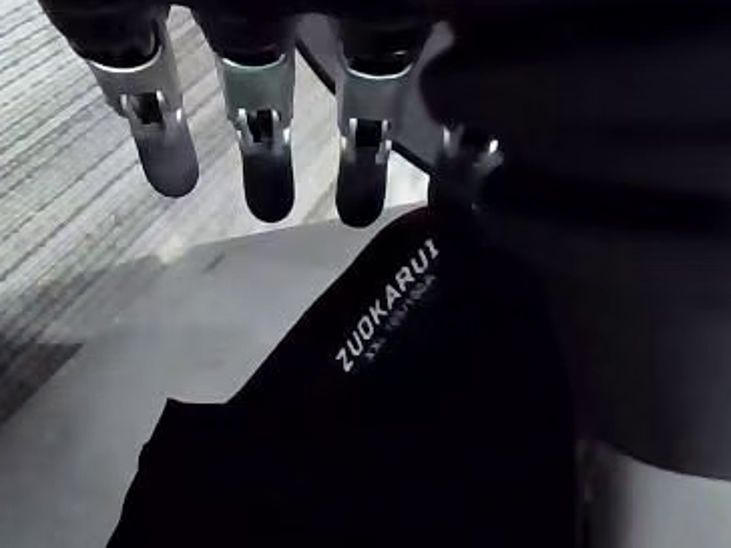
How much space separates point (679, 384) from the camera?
63 millimetres

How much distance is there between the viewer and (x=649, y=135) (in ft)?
0.178

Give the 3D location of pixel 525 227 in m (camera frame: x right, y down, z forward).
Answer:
(0.017, -0.005, 0.066)

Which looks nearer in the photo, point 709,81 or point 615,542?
point 709,81

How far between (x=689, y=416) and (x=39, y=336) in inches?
23.46

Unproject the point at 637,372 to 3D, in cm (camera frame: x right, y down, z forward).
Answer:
(3.0, 1.1, 6.5)

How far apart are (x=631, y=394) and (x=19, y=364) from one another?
1.936 feet

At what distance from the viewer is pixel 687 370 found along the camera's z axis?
0.202 feet

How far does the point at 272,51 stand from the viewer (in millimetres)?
139

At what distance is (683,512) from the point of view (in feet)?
0.230

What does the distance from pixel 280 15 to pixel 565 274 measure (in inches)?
2.07

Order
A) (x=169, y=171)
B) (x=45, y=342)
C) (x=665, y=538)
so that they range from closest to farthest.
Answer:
(x=665, y=538)
(x=169, y=171)
(x=45, y=342)

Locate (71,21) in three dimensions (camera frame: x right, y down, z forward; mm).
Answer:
(-48, -41, 103)

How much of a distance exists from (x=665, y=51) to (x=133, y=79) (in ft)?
0.376

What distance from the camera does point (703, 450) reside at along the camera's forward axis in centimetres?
6.5

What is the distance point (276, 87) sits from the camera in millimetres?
155

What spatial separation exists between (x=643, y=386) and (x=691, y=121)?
0.095 feet

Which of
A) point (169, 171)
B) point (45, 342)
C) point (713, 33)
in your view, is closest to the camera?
point (713, 33)

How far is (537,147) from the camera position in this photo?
63mm

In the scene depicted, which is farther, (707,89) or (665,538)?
(665,538)

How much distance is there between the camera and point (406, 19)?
0.263ft

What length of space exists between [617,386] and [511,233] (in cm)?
2.1

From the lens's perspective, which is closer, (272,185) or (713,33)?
(713,33)
